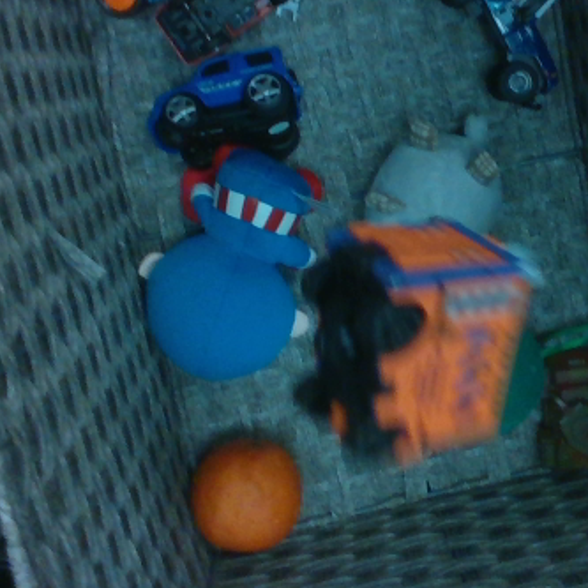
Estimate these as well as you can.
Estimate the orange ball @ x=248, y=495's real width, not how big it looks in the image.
4.6 centimeters
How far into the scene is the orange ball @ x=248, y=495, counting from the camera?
42.8 centimeters
